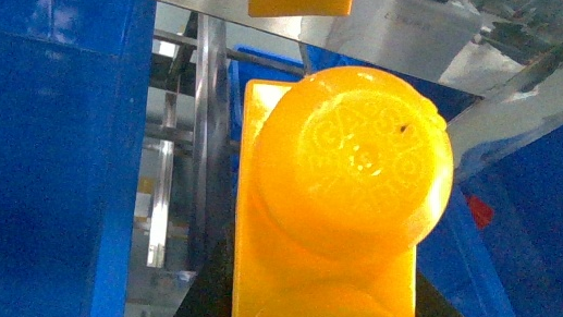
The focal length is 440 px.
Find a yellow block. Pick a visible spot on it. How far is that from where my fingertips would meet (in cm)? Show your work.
Where the fingertips would meet: pixel (299, 257), depth ≈ 10.0 cm
Yellow block: pixel (360, 170), depth ≈ 5.9 cm
Forward = object depth − fingertip depth = 5.9 − 10.0 = -4.1 cm
Right of the fingertips ≈ 0.5 cm
Down from the fingertips ≈ -2.1 cm
Distance = √(forward² + right² + down²) = √((-4.1)² + 0.5² + (-2.1)²) = 4.6 cm
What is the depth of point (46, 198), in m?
0.419
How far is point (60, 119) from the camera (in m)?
0.474
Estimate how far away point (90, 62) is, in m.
0.531
